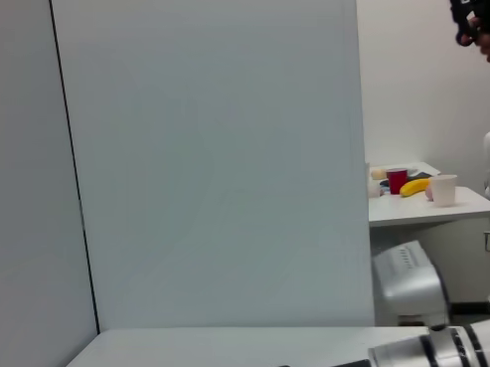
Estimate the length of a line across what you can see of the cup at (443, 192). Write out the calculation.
True span ≈ 8.9 cm
Opposite edges: (443, 175), (443, 206)
Span in the image = 206 − 175 = 31 px
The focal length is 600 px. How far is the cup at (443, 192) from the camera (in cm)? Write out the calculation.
Depth = focal length × true span ÷ span in the image = 600 × 8.9 ÷ 31 = 172.3 cm
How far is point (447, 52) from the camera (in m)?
2.273
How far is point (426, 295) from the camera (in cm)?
48.3
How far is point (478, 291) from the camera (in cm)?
172.6
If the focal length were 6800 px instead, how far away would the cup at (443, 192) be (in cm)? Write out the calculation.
Depth = focal length × true span ÷ span in the image = 6800 × 8.9 ÷ 31 = 1952.3 cm
